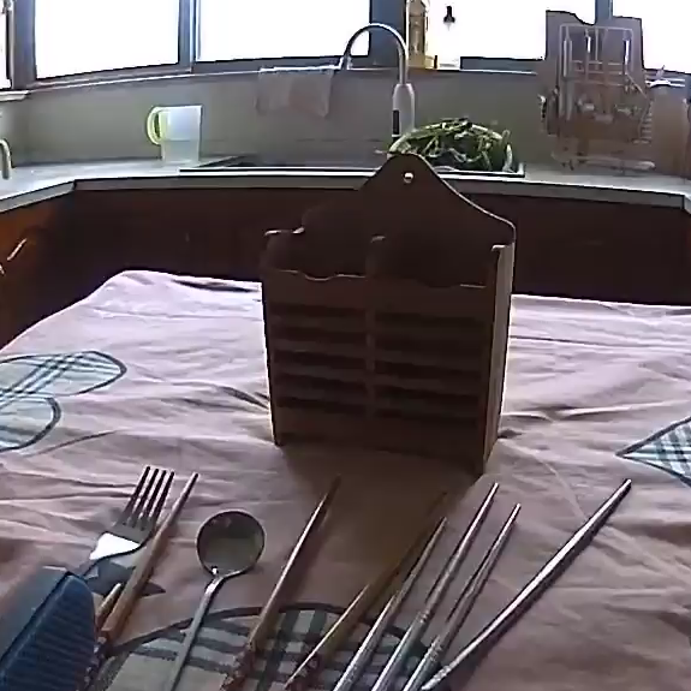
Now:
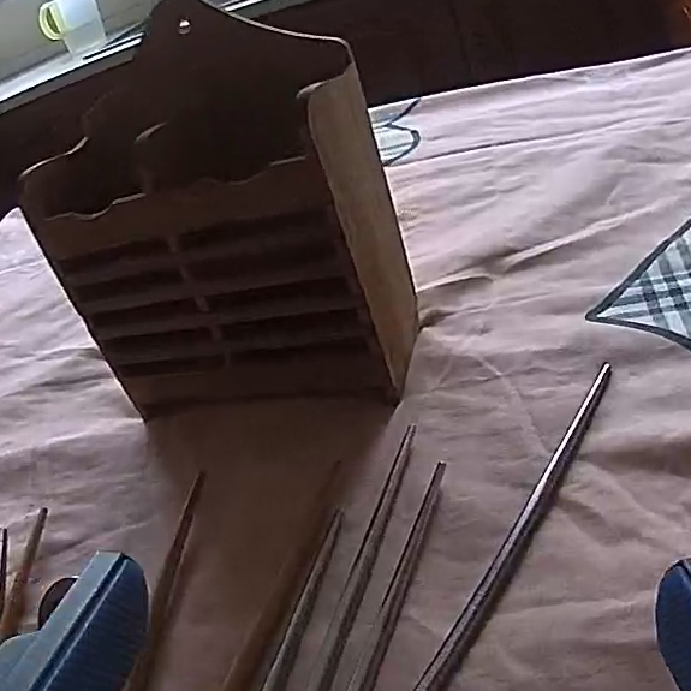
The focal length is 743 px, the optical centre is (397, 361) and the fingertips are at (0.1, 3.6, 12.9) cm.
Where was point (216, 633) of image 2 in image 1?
[352, 569]
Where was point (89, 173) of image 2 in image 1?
[303, 252]
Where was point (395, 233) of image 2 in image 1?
[502, 366]
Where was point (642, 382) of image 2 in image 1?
[652, 494]
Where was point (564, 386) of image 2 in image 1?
[599, 487]
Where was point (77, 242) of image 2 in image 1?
[297, 293]
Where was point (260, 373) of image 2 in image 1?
[389, 428]
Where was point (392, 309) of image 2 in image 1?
[492, 413]
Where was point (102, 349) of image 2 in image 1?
[266, 382]
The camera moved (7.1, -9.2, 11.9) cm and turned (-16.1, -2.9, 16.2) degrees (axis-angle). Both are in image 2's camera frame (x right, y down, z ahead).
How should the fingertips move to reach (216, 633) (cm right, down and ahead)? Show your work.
In image 1: (352, 569)
Lens distortion: noticeable, but triangulation still works here
Without the rotation = (352, 569) rotated by (16.1, 2.9, -16.2) degrees = (419, 356)
Disparity in y = 356 − 633 = -277 px
Pixels from centre = 356 − 361 = -5 px
Depth = (focal length × move down − pixels from centre × move ahead) / disparity = (743 × (-9.2) − (-5) × 11.9) / (-277) = (-6835.6 − (-59.5)) / (-277) = -6776.1 / (-277) = 24.5 cm
Right of the camera ≈ -6.4 cm
Down from the camera ≈ 9.7 cm
Offset = (right, down, depth) − fingertips = (-6.4, 9.7, 24.5) − (0.1, 3.6, 12.9) = (-6.5, 6.1, 11.6) cm
If I closed now, would that point be between the fingertips? no
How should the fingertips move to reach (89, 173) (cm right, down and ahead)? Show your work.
In image 1: (303, 252)
Lens distortion: too large to triangulate
Depth ≈ 31.6 cm
Right of the camera ≈ -14.3 cm
Down from the camera ≈ -8.7 cm
Offset = (right, down, depth) − fingertips = (-14.3, -8.7, 31.6) − (0.1, 3.6, 12.9) = (-14.4, -12.3, 18.7) cm
If I closed now, would that point be between the fingertips? no
